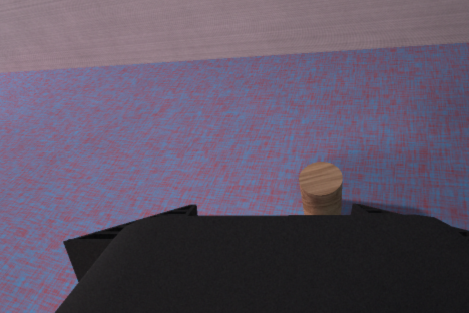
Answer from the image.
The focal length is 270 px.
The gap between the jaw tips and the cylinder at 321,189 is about 5.6 in.
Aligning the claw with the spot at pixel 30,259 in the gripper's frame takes 13.0 in left and 7.3 in down.
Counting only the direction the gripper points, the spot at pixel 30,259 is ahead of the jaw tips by 7.5 in.
